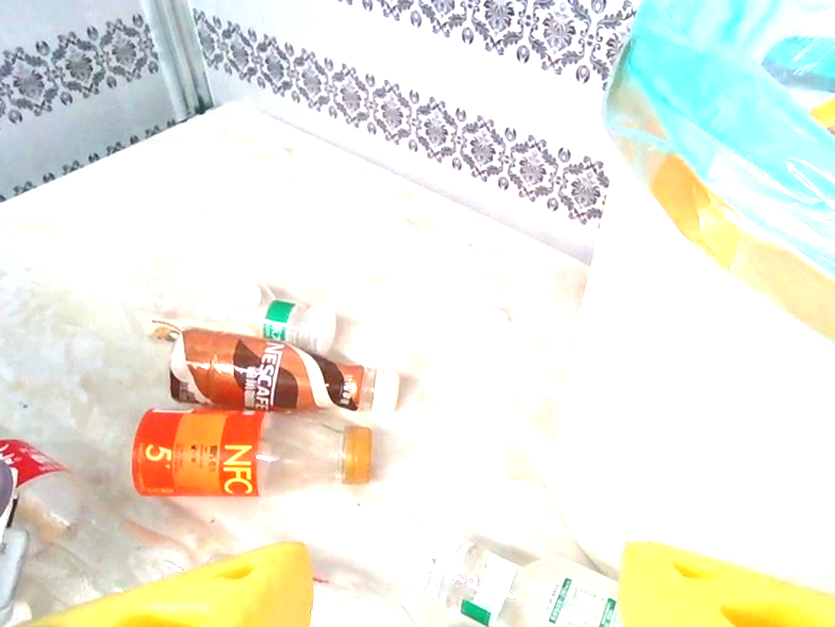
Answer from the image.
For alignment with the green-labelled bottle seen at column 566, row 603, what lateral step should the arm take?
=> right: 5.7 cm
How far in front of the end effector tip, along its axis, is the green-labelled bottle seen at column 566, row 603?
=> approximately 15.5 cm
